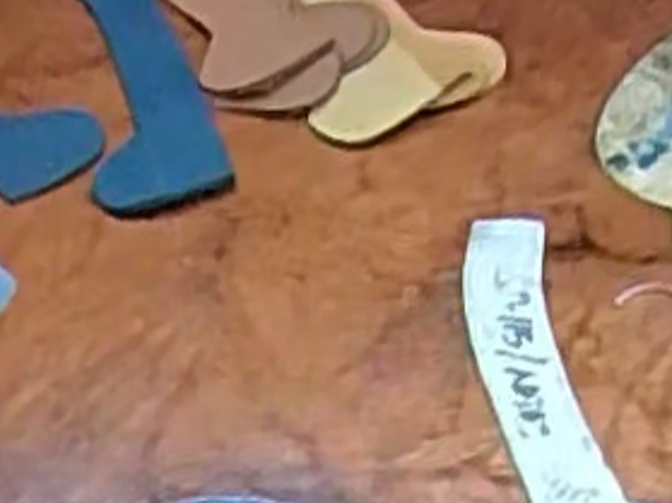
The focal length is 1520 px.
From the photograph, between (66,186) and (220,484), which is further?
(66,186)

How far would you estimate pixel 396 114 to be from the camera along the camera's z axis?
676mm

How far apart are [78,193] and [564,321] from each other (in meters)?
0.213

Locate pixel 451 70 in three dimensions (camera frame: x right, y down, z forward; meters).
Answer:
(0.053, -0.084, 0.700)

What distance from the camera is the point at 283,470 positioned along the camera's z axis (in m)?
0.548

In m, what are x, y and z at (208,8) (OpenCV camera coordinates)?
(-0.062, -0.119, 0.749)

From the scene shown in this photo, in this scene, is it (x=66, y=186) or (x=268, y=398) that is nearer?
(x=268, y=398)

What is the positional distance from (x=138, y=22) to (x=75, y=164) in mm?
102

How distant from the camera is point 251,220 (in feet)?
2.096

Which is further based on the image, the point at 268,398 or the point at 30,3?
the point at 30,3

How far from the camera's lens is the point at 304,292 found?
0.611 m

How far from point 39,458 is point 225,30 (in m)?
0.260

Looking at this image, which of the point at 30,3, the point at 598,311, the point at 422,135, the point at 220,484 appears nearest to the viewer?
the point at 220,484

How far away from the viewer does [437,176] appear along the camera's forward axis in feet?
2.147

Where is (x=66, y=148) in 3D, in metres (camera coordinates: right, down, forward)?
(-0.118, -0.046, 0.684)

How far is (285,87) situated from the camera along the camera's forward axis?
0.693 metres

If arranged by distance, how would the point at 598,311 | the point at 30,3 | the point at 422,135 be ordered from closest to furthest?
the point at 598,311, the point at 422,135, the point at 30,3

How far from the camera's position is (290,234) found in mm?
631

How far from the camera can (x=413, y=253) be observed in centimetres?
62.4

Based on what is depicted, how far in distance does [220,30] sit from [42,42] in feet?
0.290

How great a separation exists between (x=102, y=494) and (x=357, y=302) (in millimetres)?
129

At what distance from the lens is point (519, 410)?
22.00 inches

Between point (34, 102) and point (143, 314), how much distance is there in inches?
6.73
